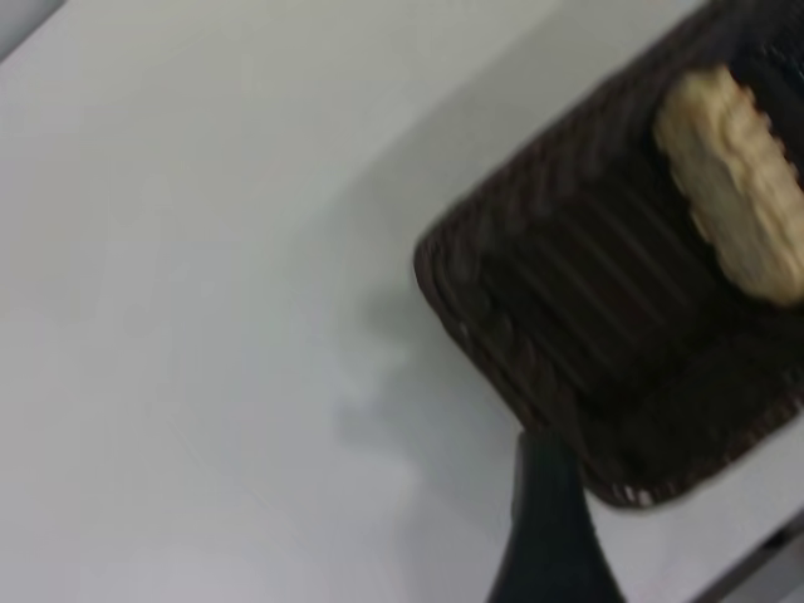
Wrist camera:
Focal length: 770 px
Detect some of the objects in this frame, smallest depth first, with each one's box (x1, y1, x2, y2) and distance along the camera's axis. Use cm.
beige scalloped sponge: [655, 67, 804, 307]; 42.3 cm
dark brown woven basket: [415, 0, 804, 508]; 48.9 cm

